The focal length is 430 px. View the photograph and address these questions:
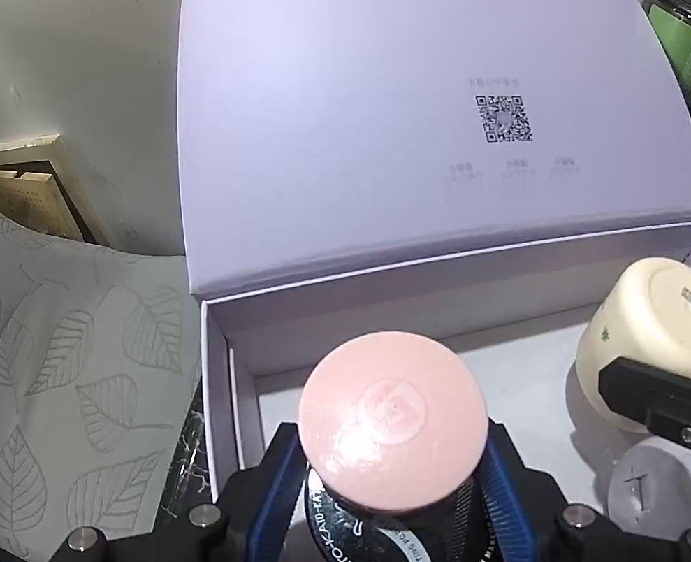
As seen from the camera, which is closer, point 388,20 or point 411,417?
point 411,417

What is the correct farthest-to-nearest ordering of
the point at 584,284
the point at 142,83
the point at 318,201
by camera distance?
the point at 142,83
the point at 584,284
the point at 318,201

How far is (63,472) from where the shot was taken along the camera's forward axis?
1.336 feet

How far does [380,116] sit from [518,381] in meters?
0.118

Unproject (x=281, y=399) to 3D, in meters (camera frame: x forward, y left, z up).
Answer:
(0.166, 0.026, -0.047)

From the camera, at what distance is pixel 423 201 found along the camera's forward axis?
5.29 inches

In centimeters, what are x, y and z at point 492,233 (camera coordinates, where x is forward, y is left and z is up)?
(13.5, -4.8, 1.6)

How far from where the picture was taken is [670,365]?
9.8 cm

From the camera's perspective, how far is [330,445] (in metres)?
0.103

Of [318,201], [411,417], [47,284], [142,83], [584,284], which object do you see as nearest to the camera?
[411,417]

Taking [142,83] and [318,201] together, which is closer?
[318,201]

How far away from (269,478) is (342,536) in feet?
0.118

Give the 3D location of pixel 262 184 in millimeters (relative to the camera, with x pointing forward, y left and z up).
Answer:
(133, 27, 31)

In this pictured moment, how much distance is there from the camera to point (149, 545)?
6.8 cm

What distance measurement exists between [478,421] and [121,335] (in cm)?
54.2

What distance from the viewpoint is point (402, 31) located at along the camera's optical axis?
141mm

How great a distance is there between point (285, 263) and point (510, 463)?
8.5 centimetres

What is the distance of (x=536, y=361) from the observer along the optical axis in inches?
6.68

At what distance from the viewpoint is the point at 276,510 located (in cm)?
8.4

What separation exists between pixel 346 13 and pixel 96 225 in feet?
2.154

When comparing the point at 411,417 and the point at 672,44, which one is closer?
the point at 411,417

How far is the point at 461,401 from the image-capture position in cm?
10.7

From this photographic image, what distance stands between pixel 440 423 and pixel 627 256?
11.8 centimetres
